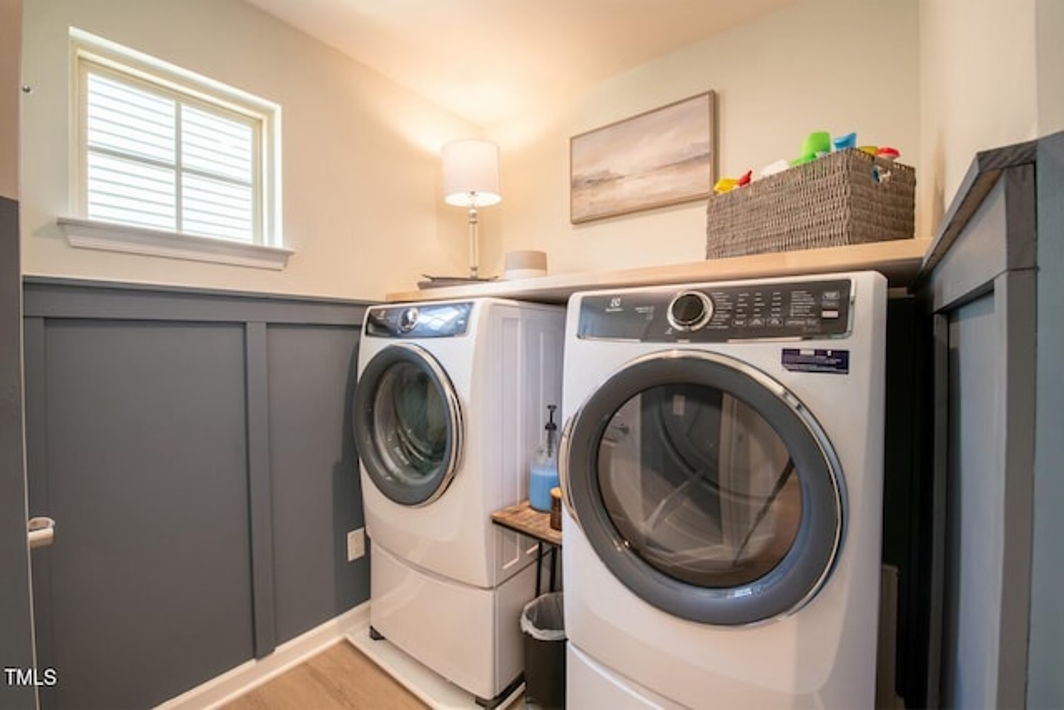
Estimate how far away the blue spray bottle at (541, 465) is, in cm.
133.9
